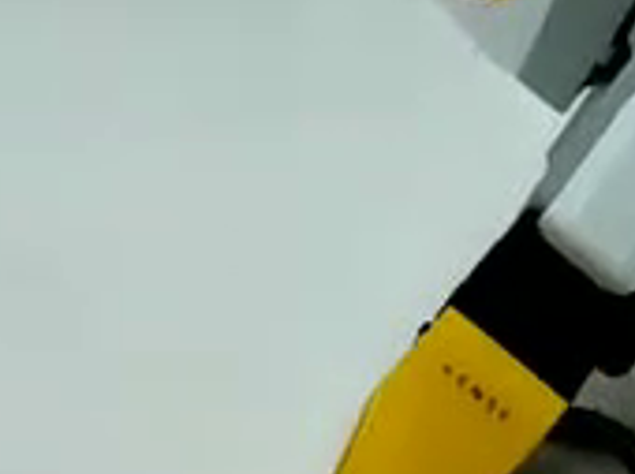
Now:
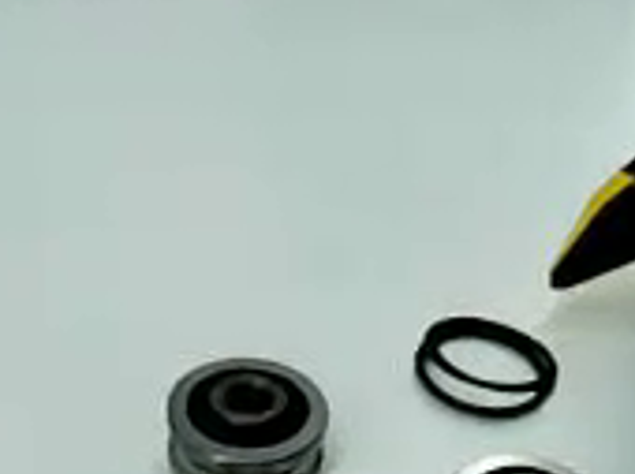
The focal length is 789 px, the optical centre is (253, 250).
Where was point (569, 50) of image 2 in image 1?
hidden
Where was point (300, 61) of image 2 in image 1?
[221, 52]
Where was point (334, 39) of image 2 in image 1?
[254, 20]
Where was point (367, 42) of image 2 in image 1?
[293, 20]
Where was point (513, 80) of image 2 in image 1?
[469, 46]
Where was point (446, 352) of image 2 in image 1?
hidden
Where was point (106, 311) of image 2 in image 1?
[27, 466]
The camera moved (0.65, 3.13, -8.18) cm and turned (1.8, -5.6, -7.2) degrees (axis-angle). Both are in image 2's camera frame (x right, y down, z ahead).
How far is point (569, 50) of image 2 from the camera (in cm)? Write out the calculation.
Match in image 1: hidden, so can't triangulate
Estimated depth ≈ 64.2 cm
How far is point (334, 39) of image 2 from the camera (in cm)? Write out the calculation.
Match in image 1: (254, 20)
Lens distortion: too large to triangulate
Estimated depth ≈ 60.0 cm
